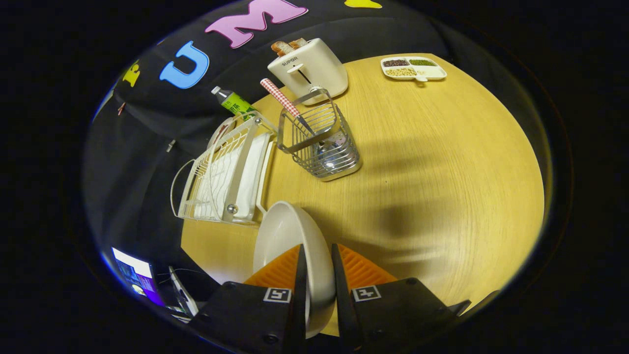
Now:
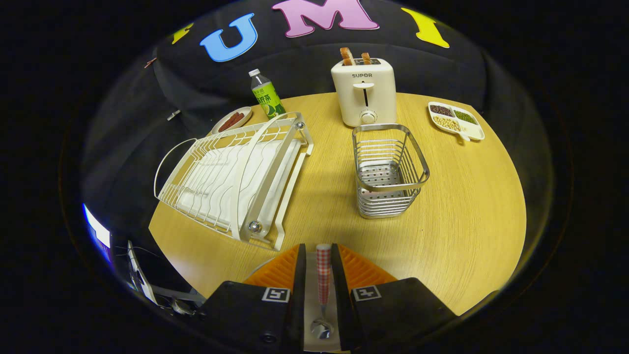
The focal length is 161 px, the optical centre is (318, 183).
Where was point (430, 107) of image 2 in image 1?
[383, 63]
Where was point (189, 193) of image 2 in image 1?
[201, 204]
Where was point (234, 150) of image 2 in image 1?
[225, 158]
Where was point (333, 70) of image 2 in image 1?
[269, 65]
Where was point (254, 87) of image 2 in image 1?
[222, 102]
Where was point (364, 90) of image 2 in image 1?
[300, 72]
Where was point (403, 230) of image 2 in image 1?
[364, 186]
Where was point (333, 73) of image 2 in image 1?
[269, 68]
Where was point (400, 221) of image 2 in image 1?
[360, 177]
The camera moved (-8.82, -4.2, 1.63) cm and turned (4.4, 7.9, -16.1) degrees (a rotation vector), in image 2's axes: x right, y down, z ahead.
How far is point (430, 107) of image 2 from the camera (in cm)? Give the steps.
Same point in image 1: (383, 63)
Lens distortion: too large to triangulate
Estimated depth: about 31.4 cm
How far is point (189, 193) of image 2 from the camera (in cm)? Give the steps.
Same point in image 1: (201, 204)
Lens distortion: too large to triangulate
Estimated depth: about 37.0 cm
